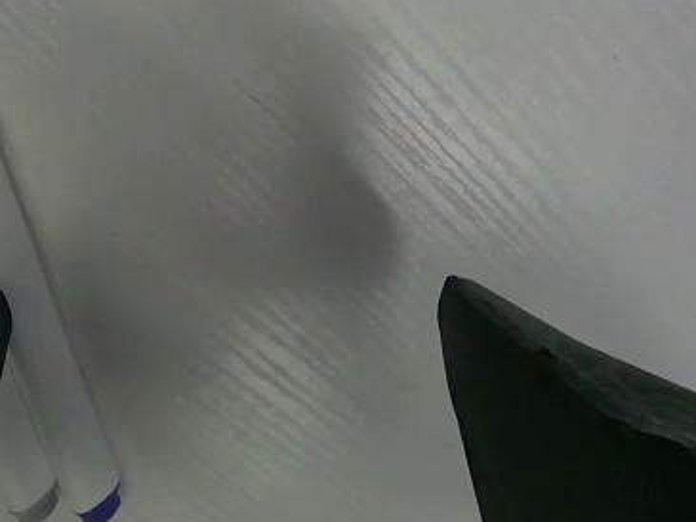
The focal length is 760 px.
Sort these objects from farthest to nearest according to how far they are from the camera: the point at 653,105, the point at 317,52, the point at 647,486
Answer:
the point at 653,105
the point at 317,52
the point at 647,486

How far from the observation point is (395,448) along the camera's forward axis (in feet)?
0.63

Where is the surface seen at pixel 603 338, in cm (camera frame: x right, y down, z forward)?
(6.1, 1.8, 19.3)

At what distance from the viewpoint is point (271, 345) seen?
174 mm

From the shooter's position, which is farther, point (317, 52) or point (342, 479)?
point (342, 479)

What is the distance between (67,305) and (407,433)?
8.7 centimetres

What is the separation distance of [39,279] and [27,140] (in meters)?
0.03

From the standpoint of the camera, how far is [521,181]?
0.17m

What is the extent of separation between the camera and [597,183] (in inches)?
7.01

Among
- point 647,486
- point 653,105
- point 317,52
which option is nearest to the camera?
point 647,486

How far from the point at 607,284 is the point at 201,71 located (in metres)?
0.11

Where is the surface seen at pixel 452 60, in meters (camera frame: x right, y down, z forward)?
(0.022, -0.043, 0.160)

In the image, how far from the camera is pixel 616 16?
0.542 ft

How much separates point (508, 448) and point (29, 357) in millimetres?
103

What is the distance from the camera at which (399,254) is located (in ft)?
0.57

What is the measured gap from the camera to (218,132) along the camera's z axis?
15.5 cm

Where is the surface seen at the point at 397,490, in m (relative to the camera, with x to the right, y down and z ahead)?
(0.012, 0.057, 0.196)

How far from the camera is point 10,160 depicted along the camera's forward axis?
147mm

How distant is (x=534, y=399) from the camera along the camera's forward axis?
0.350 feet

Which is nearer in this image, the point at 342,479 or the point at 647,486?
the point at 647,486

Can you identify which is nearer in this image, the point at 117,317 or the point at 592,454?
the point at 592,454
